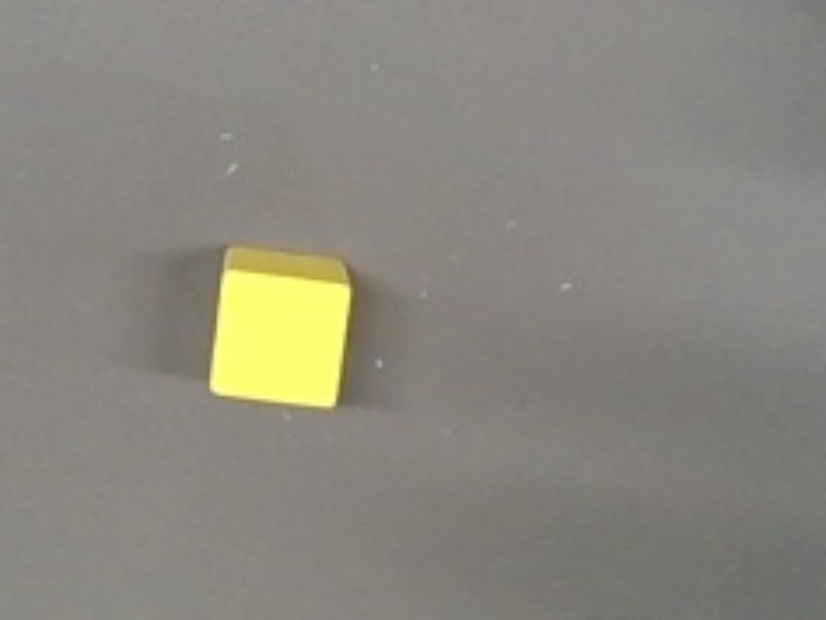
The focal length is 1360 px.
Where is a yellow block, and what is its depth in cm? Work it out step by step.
Pixel: (281, 317)
Edge pixels: (220, 319), (345, 335)
Apparent size = sqrt((345 - 220)**2 + (335 - 319)**2) = 126 px
Real size ~ 4.9 cm
Distance = focal length * real size / apparent size = 1360 * 4.9 / 126 = 52.9 cm
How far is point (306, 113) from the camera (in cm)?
56.1
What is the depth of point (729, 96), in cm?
55.8
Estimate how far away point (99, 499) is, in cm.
58.7
